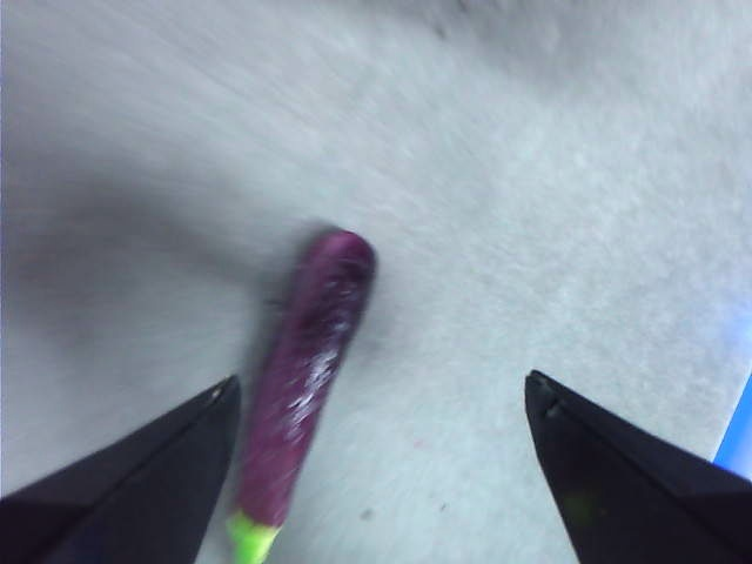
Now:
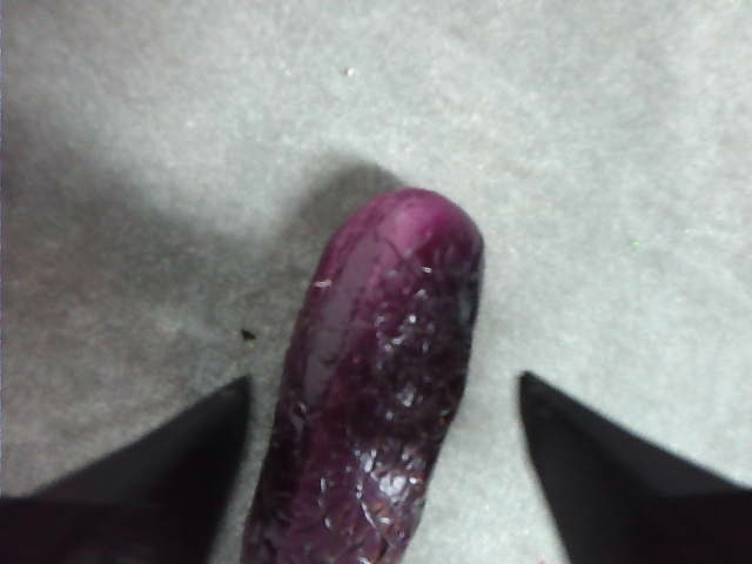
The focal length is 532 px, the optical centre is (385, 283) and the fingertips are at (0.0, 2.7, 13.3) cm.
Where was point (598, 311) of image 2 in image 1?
[452, 304]
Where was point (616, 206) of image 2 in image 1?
[462, 251]
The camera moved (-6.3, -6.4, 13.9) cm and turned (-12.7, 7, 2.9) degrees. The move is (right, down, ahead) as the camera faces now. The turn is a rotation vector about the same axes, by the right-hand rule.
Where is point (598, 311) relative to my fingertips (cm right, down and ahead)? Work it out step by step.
Same point in image 1: (452, 304)
Lens distortion: small
With the camera's turn undone = (452, 304) rotated by (12.7, -7, -2.9) degrees = (385, 183)
Shift in x = 385 − 598 = -213 px
Pixels from centre = 385 − 385 = 0 px
Depth = (focal length × move right − pixels from centre × move ahead) / shift = (532 × (-6.3) − 0 × 13.9) / (-213) = (-3351.6 − 0) / (-213) = -3351.6 / (-213) = 15.7 cm
Right of the camera = (x − centre x) × depth / focal length = (598 − 385) × 15.7 / 532 = 6.3 cm
Down from the camera = (y − centre y) × depth / focal length = (311 − 283) × 15.7 / 532 = 0.8 cm
From the fingertips = (right, down, depth) − fingertips = (6.3, 0.8, 15.7) − (0.0, 2.7, 13.3) = (6.3, -1.9, 2.4) cm
Between the fingers? no
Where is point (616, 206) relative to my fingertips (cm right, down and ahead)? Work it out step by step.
Same point in image 1: (462, 251)
Lens distortion: small
With the camera's turn undone = (462, 251) rotated by (12.7, -7, -2.9) degrees = (393, 128)
Shift in x = 393 − 616 = -223 px
Pixels from centre = 393 − 385 = 8 px
Depth = (focal length × move right − pixels from centre × move ahead) / shift = (532 × (-6.3) − 8 × 13.9) / (-223) = (-3351.6 − 111.2) / (-223) = -3462.8 / (-223) = 15.5 cm
Right of the camera = (x − centre x) × depth / focal length = (616 − 385) × 15.5 / 532 = 6.7 cm
Down from the camera = (y − centre y) × depth / focal length = (206 − 283) × 15.5 / 532 = -2.2 cm
From the fingertips = (right, down, depth) − fingertips = (6.7, -2.2, 15.5) − (0.0, 2.7, 13.3) = (6.7, -4.9, 2.2) cm
Between the fingers? no
